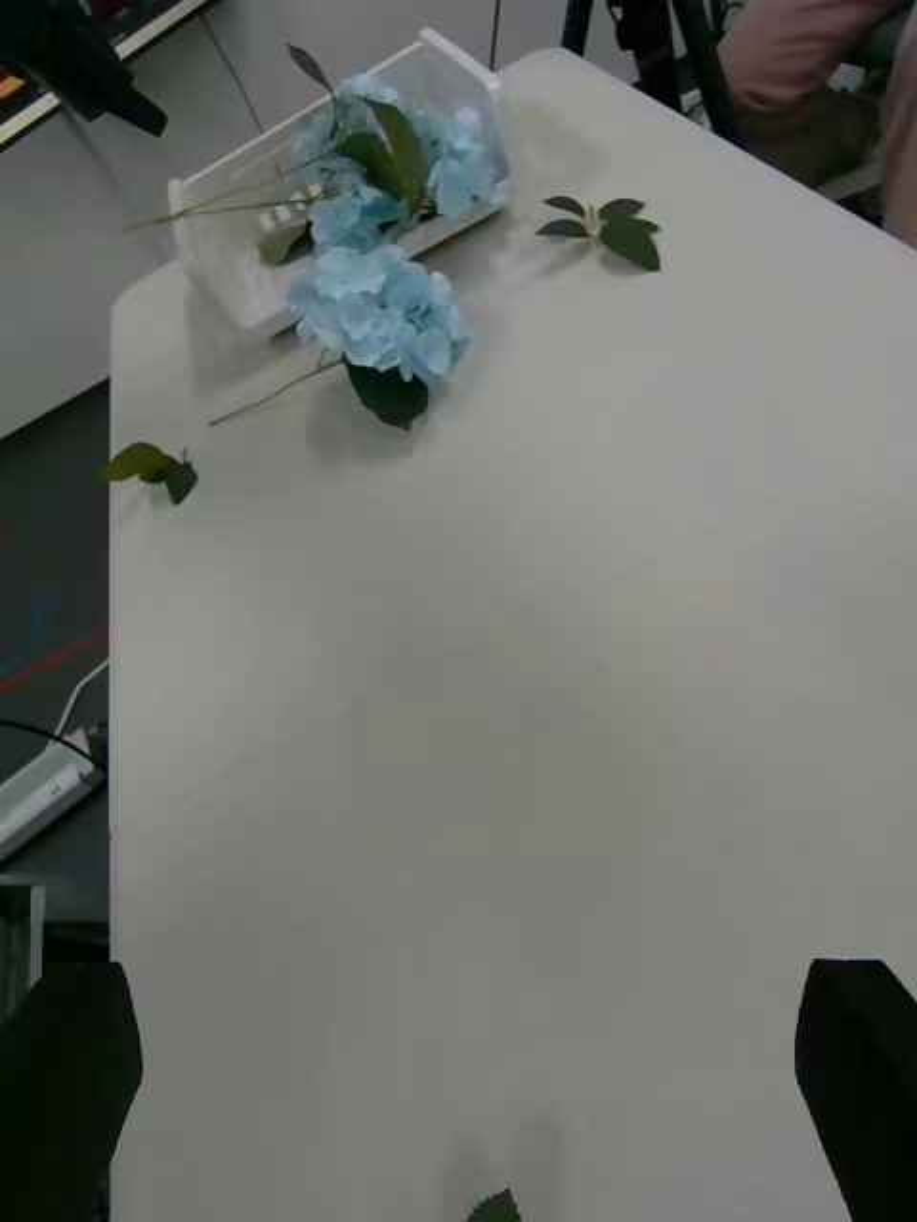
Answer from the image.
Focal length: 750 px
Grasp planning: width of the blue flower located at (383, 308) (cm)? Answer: 14.6
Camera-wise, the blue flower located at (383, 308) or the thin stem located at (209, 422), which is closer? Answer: blue flower
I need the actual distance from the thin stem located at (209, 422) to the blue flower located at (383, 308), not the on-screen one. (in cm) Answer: 25.1
